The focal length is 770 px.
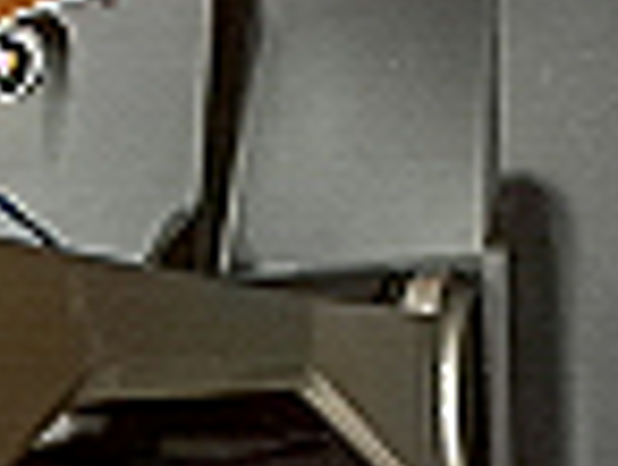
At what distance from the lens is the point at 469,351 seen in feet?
1.14

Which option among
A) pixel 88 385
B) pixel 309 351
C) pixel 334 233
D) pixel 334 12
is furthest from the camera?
pixel 334 12

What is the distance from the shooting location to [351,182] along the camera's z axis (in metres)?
0.49

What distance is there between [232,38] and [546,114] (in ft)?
0.76

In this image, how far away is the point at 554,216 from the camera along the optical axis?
0.40 metres

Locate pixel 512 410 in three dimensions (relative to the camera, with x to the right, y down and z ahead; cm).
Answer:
(9.5, 8.4, 35.6)

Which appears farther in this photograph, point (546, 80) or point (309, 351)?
point (546, 80)

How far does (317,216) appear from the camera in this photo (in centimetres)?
49.2

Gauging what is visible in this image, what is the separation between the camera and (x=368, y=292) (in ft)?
1.19

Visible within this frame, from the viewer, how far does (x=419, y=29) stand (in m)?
0.51

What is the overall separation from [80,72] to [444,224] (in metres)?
0.30

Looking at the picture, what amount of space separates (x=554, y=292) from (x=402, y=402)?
0.12 m

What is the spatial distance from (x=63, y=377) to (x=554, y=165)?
1.046ft

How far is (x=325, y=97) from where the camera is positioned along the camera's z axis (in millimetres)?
517

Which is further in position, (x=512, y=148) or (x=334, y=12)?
(x=334, y=12)

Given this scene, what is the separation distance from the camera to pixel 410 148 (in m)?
0.48

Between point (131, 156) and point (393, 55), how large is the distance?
189mm

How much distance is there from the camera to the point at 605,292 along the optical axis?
38.0 cm

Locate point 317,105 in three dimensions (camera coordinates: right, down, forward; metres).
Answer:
(0.006, -0.085, 0.518)

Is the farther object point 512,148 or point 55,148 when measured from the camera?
point 55,148

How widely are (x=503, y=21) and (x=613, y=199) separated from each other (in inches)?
4.76

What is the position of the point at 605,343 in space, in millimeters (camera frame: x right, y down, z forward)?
(145, 54, 374)

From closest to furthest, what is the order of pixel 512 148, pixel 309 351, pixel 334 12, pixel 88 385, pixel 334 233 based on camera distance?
pixel 88 385, pixel 309 351, pixel 512 148, pixel 334 233, pixel 334 12
